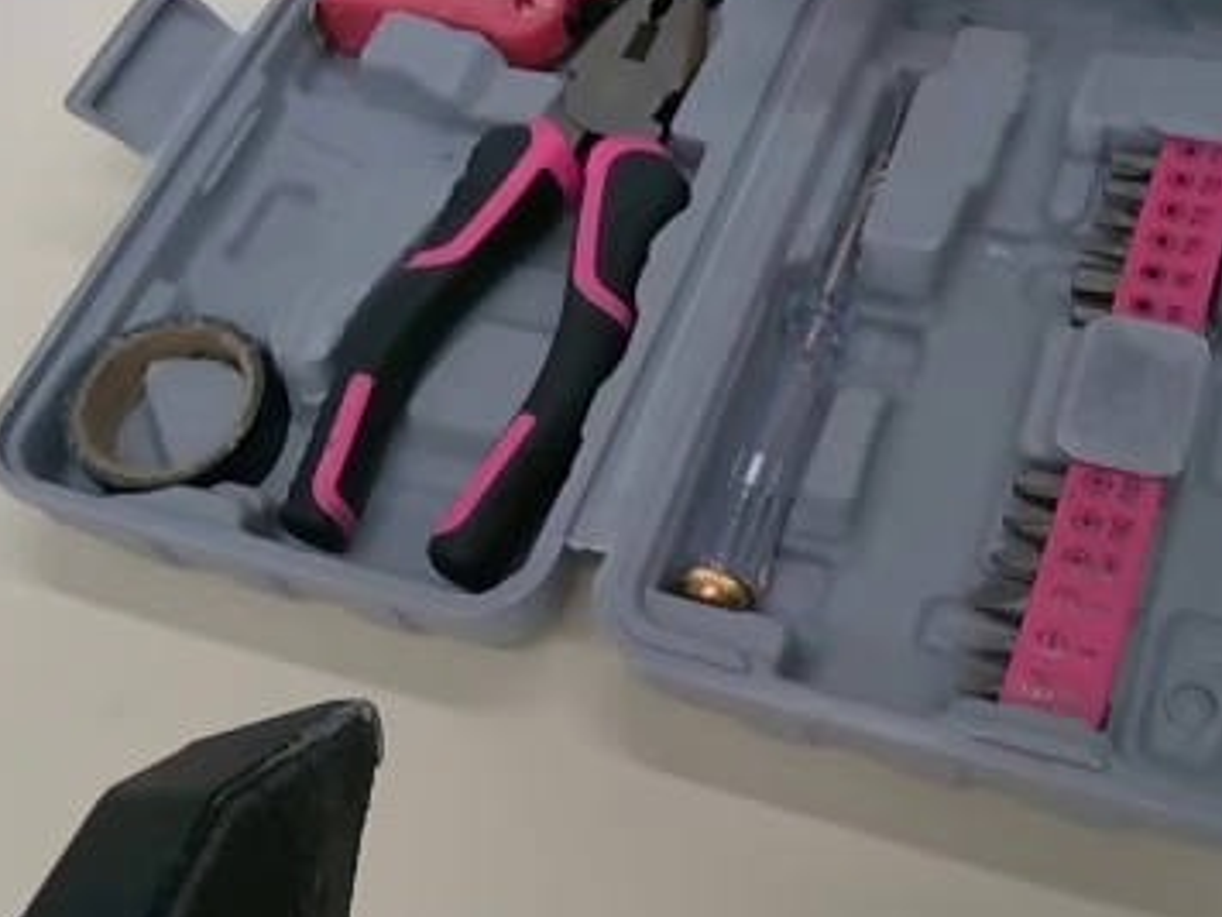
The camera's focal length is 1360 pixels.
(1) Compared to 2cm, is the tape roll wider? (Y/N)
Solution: Y.
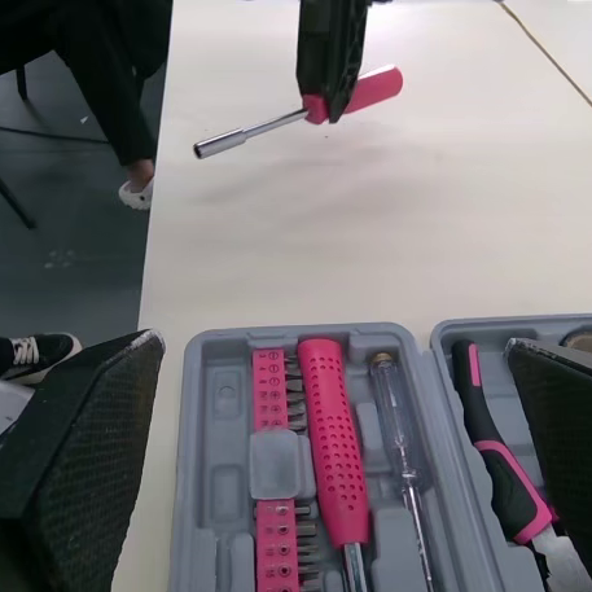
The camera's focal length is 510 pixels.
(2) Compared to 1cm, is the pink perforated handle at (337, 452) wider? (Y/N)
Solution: Y.
